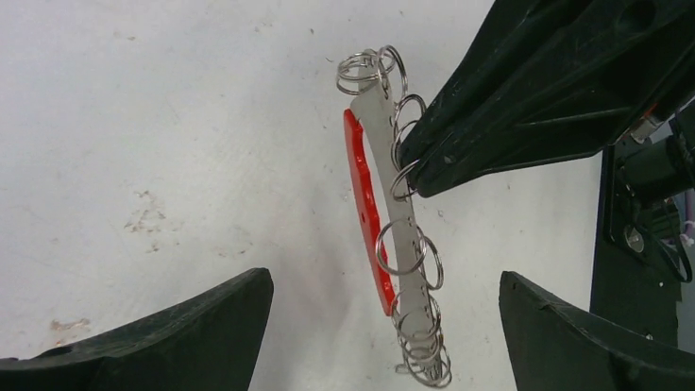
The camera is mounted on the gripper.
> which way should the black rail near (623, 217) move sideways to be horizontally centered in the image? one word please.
Left.
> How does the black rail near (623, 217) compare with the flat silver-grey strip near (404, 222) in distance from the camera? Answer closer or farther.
Farther.
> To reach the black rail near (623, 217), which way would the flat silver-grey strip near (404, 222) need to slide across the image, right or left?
Right.
